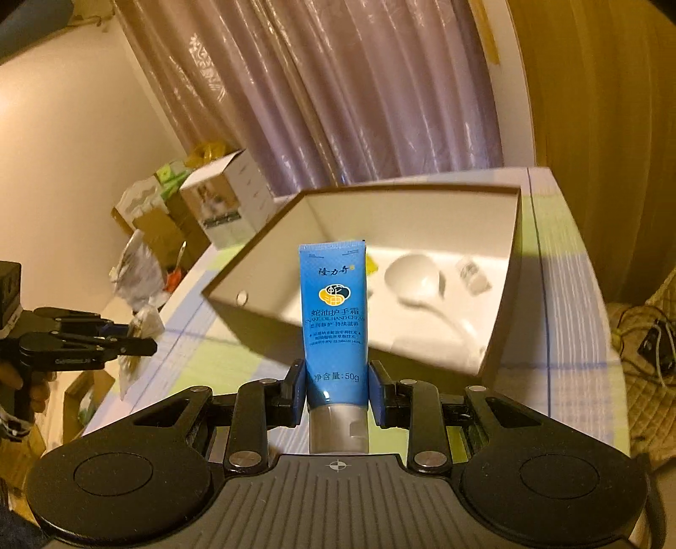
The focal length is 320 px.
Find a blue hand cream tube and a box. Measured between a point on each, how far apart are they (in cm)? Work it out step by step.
Blue hand cream tube: pixel (334, 267), depth ≈ 12.6 cm
Box: pixel (228, 195), depth ≈ 59.5 cm
Offset across the image ≈ 29.1 cm
Depth offset = 59.5 - 12.6 = 46.9 cm
Total distance = √(offset across the image² + depth offset²) = √(29.1² + 46.9²) = 55.2 cm
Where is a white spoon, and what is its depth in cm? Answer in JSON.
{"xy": [414, 277], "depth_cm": 40.3}
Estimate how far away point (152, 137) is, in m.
1.528
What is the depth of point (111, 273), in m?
1.074
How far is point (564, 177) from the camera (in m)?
0.500
